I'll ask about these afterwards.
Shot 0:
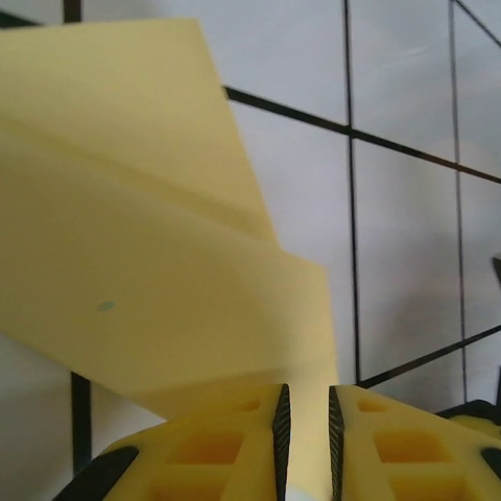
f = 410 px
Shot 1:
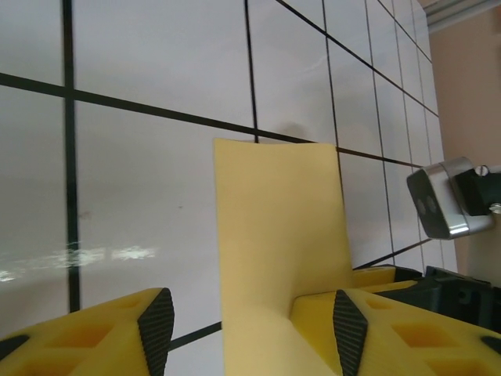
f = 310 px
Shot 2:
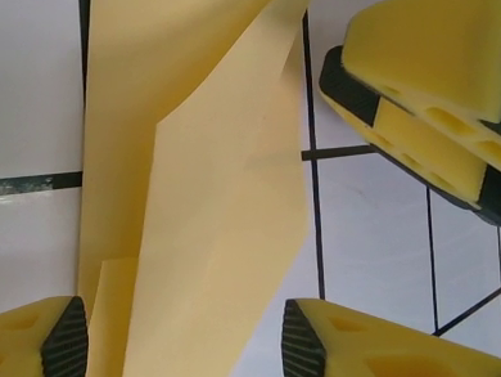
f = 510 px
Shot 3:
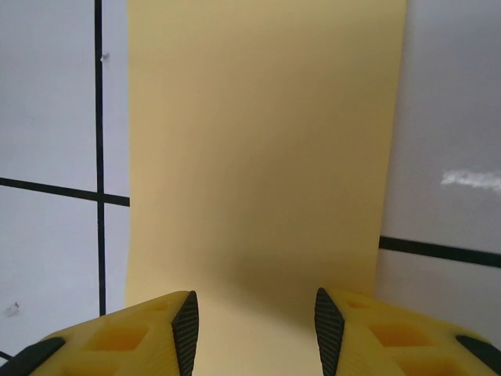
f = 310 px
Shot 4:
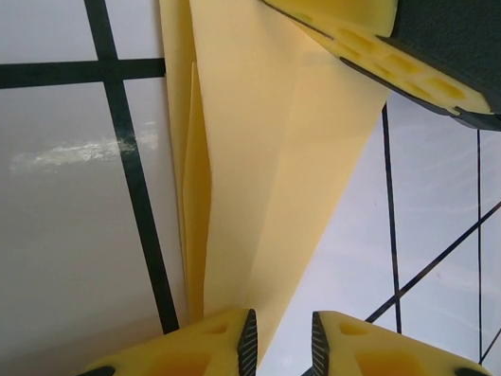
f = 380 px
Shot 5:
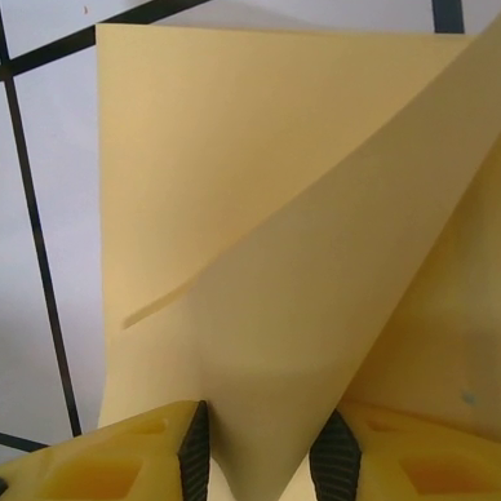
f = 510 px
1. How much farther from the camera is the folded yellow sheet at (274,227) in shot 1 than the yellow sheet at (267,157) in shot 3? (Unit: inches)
3.1 inches
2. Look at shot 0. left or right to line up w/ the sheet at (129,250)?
left
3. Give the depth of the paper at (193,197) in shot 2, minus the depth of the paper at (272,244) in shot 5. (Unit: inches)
2.8 inches
